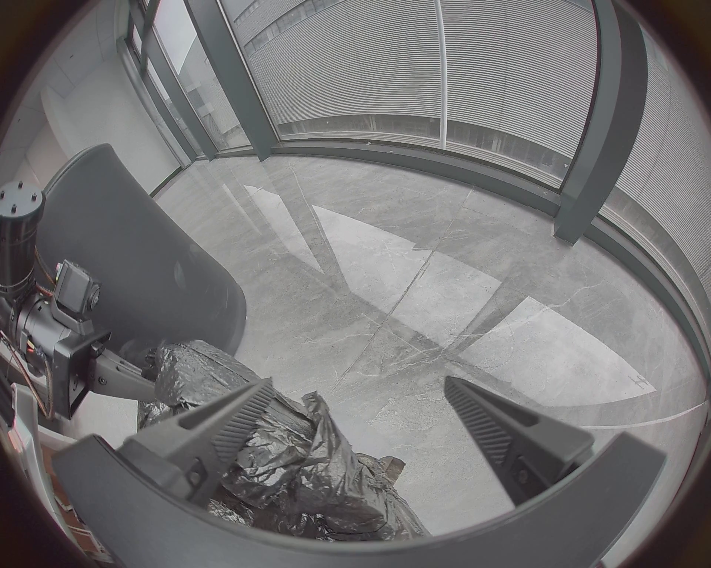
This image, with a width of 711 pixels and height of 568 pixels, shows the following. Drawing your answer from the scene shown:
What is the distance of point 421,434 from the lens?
0.774 feet

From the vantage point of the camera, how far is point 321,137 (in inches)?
30.31

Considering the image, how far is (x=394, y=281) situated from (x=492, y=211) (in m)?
0.348

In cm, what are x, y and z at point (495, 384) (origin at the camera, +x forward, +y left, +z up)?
(24.4, -22.8, -16.2)

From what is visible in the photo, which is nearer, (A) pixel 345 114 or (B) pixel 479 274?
(B) pixel 479 274

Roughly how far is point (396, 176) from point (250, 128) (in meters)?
0.905

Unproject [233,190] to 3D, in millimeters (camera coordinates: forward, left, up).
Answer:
(847, 650, 501)

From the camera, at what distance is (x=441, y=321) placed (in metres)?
0.320

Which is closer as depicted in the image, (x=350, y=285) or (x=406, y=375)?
(x=406, y=375)

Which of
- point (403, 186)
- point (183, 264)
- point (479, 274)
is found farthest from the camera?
point (403, 186)

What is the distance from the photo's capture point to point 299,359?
33.5 centimetres

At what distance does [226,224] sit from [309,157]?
1.676ft

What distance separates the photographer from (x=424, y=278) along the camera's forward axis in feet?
1.213

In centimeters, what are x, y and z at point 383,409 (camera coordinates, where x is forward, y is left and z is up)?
(26.7, -4.5, -19.7)

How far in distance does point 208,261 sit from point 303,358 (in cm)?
27.1

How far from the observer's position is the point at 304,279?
0.429 m

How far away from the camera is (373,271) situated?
0.402 metres

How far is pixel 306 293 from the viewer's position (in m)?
0.409

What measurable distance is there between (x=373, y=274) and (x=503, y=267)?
0.934 ft

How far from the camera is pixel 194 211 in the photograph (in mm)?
864

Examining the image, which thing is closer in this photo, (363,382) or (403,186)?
(363,382)

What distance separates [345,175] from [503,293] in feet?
2.049

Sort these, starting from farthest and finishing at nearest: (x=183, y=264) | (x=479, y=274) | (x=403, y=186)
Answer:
(x=403, y=186), (x=479, y=274), (x=183, y=264)
